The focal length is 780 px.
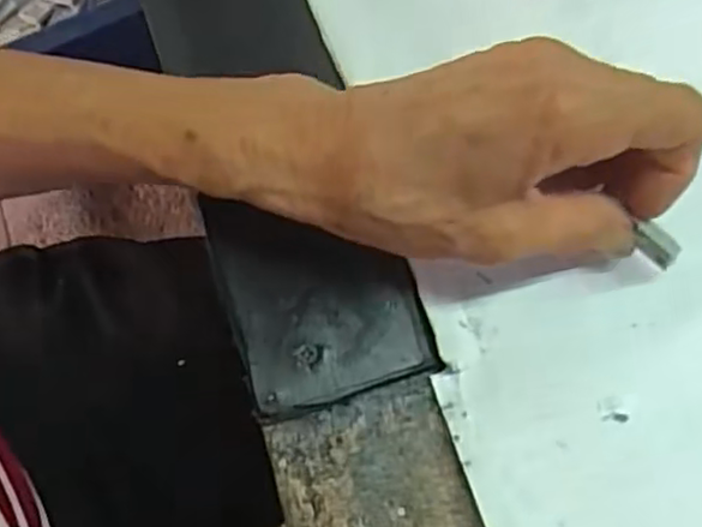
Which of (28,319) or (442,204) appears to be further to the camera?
(28,319)

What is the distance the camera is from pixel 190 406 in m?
0.325

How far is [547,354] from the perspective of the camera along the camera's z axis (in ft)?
0.825

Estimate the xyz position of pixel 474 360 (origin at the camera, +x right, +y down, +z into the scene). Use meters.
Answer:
(0.040, 0.031, 0.252)

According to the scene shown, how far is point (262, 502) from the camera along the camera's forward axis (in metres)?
0.337

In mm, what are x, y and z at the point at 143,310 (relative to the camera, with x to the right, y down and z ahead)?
(-86, 19, 328)

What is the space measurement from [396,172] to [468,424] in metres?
0.089

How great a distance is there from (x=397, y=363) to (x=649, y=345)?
0.082 m

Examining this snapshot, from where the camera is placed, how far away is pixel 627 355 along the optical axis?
0.247m

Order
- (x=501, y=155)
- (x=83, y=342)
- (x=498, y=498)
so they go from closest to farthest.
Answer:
1. (x=501, y=155)
2. (x=498, y=498)
3. (x=83, y=342)

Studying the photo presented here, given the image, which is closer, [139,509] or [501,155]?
[501,155]

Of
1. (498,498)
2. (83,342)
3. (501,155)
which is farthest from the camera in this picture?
(83,342)

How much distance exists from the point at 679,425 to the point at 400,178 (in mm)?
121

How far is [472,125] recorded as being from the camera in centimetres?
19.6

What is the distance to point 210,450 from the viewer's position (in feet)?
1.089

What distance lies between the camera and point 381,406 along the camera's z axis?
0.252 metres

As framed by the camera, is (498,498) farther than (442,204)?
Yes

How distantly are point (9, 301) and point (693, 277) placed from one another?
27.4cm

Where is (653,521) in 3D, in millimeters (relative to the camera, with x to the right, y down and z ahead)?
(90, 76, 231)

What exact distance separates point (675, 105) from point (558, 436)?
0.105 metres

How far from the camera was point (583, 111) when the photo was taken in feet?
0.624

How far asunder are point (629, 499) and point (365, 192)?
0.406 feet

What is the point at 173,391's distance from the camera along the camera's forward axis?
12.70 inches
